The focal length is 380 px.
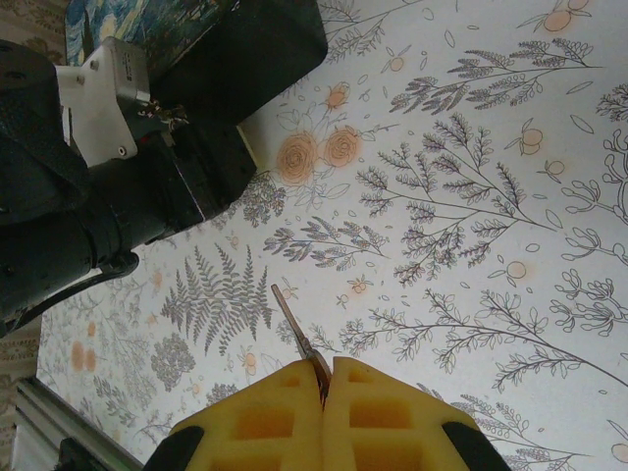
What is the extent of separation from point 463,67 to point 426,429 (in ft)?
0.715

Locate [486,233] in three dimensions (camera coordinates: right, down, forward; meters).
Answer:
(0.093, -0.001, 0.209)

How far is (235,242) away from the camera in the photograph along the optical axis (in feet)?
1.091

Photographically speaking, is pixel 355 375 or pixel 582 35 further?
pixel 582 35

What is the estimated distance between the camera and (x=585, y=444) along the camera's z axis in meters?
0.176

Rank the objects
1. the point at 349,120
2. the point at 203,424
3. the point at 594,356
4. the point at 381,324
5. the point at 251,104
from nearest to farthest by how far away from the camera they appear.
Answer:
the point at 203,424, the point at 594,356, the point at 381,324, the point at 349,120, the point at 251,104

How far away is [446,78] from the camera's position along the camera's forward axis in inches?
8.98

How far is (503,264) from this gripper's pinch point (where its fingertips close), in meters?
0.148

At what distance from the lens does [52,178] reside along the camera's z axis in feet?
0.547

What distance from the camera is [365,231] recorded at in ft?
0.836

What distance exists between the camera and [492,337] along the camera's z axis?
0.203 m

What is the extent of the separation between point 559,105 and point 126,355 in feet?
1.519

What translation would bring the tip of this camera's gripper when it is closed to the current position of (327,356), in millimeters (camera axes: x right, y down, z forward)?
(6, 49, 173)

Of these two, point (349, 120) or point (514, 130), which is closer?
point (514, 130)

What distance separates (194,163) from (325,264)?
4.39 inches

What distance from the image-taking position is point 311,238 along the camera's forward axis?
28.2cm

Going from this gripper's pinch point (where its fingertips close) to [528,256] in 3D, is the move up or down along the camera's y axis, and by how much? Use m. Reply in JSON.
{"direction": "up", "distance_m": 0.025}

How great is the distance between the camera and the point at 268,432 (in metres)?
0.073

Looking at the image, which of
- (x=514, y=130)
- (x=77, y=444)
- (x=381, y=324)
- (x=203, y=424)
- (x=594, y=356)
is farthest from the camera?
(x=77, y=444)

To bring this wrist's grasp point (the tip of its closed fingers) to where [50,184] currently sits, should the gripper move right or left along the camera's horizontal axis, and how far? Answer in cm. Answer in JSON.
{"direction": "left", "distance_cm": 11.9}

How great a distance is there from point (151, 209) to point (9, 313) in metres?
0.092

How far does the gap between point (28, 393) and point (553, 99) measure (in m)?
0.782

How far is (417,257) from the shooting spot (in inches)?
9.13

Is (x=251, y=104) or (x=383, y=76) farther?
(x=251, y=104)

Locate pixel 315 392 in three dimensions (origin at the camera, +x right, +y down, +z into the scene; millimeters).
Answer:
(0, 30, 74)

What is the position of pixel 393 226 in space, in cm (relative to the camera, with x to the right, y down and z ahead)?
(4.9, -0.6, 24.2)

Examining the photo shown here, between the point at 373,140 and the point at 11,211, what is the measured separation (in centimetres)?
20.0
